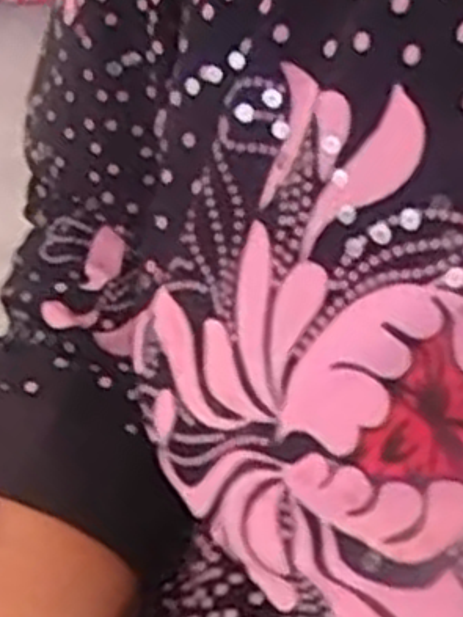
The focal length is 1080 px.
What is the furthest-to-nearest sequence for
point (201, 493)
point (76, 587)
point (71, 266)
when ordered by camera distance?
1. point (71, 266)
2. point (76, 587)
3. point (201, 493)

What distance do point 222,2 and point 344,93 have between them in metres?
0.05

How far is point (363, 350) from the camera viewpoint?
0.654ft

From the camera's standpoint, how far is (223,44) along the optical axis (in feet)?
0.77

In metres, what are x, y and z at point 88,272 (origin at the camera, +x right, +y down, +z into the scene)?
(-0.044, -0.011, 0.328)

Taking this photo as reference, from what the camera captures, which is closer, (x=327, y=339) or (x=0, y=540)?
(x=327, y=339)

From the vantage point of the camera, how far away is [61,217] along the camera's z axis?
346mm

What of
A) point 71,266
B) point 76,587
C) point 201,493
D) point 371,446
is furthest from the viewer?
point 71,266

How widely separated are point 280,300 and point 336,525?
0.147 ft

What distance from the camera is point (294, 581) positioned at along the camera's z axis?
225 mm

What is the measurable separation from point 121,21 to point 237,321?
0.336 ft

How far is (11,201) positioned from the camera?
111.5 cm

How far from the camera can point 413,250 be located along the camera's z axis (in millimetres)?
192

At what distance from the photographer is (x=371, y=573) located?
0.679ft

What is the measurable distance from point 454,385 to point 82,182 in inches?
6.22

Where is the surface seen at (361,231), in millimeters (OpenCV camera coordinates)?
(23, -14, 198)

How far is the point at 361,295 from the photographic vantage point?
0.655 ft

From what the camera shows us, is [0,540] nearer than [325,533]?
No

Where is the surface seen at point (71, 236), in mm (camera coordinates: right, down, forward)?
(-50, -23, 337)

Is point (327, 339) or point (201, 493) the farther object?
point (201, 493)

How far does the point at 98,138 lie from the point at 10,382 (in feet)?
0.25

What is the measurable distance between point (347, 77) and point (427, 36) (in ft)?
0.06

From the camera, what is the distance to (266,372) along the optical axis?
0.714ft
